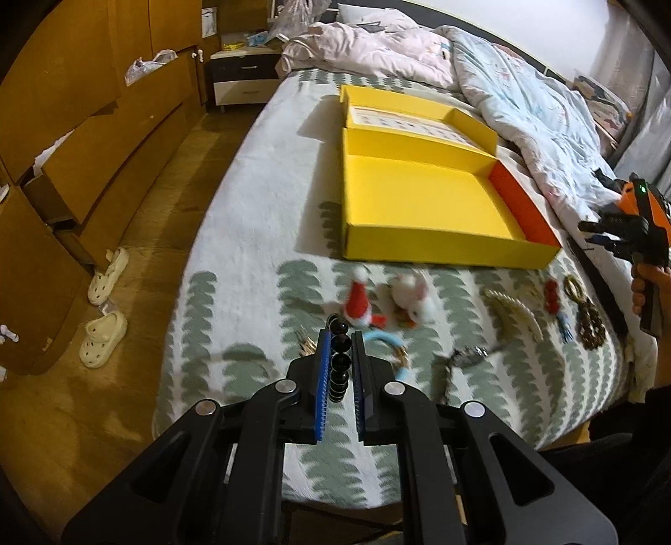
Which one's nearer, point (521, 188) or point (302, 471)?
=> Point (302, 471)
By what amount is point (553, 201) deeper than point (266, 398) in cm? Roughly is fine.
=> About 37 cm
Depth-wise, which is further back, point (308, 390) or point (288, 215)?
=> Point (288, 215)
